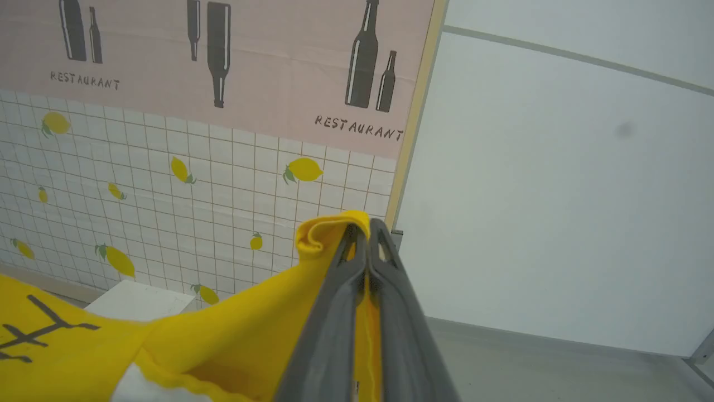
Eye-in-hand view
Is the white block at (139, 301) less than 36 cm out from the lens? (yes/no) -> no
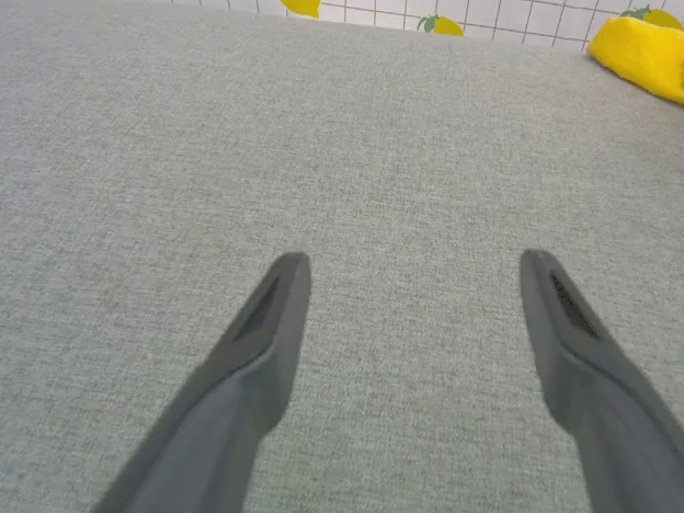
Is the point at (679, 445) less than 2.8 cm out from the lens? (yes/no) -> no
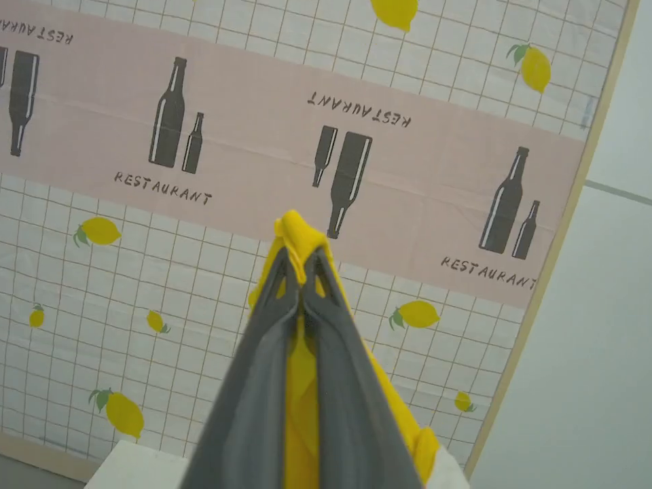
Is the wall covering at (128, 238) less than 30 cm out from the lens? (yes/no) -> no
